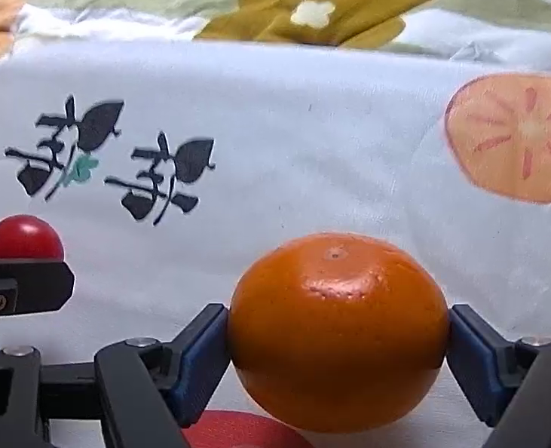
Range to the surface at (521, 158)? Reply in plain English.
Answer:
Somewhere near 22.4 cm.
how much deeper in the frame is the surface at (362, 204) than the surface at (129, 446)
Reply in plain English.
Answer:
My estimate is 15.9 cm.
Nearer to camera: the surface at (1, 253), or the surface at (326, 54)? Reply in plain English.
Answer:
It's the surface at (1, 253).
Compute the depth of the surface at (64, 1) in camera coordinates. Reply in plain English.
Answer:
I'd say 78.1 cm.
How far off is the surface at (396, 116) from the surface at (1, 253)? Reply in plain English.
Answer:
17.8 cm or so.
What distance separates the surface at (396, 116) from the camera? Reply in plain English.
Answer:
It's 25.1 cm away.
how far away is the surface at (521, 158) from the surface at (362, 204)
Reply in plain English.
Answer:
Just about 7.2 cm.
